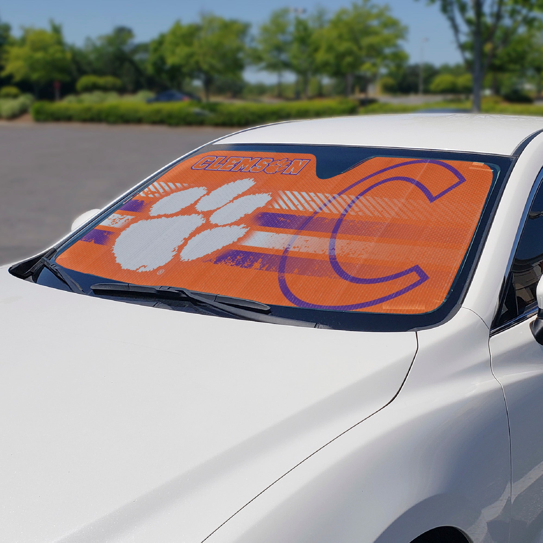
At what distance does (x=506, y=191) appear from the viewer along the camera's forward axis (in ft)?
7.04

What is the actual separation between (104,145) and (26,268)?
21.7 m

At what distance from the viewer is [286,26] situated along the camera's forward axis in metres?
52.3

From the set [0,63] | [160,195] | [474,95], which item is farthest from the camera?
[0,63]

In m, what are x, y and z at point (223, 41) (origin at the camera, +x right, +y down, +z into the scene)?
(-3.27, -15.79, 44.19)

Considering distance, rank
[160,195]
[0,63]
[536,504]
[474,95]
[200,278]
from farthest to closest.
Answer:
[0,63] → [474,95] → [160,195] → [200,278] → [536,504]

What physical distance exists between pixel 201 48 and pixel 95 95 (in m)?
8.17

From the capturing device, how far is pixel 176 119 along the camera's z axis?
3347 centimetres

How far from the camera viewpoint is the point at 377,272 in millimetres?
2086

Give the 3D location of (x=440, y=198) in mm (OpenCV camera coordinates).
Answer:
(590, -253, 2248)

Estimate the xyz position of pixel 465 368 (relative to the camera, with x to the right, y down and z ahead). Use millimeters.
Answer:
(533, 265, 1771)

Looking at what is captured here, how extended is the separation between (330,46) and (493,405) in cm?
4872

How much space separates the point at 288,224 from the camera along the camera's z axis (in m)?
2.39

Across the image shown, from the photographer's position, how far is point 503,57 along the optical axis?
39.8 meters

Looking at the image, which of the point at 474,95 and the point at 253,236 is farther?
the point at 474,95

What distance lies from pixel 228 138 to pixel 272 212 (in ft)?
2.67

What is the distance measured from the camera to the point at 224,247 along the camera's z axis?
7.84 feet

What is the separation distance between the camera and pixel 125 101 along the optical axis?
39594 mm

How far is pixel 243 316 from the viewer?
2.00 meters

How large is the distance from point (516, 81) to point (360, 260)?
7902 centimetres

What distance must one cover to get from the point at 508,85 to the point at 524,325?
250ft

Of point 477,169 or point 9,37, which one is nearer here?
point 477,169
